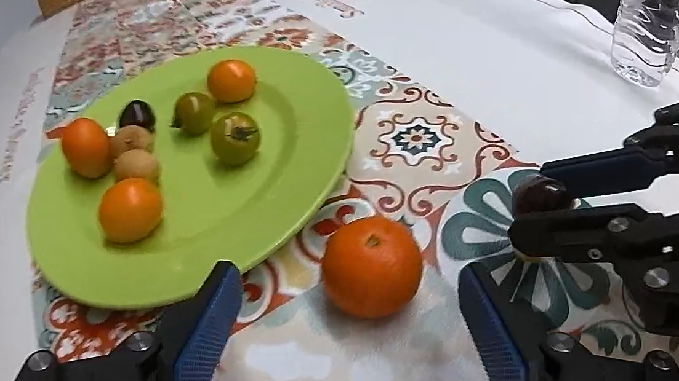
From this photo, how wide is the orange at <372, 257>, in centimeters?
approximately 3.7 centimeters
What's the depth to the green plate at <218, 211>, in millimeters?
approximately 184 millimeters
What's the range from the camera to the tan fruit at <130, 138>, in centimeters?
approximately 19.8 centimeters
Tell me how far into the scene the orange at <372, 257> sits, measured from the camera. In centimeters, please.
approximately 13.0 centimeters
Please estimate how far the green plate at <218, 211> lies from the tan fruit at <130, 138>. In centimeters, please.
approximately 7.6 centimeters
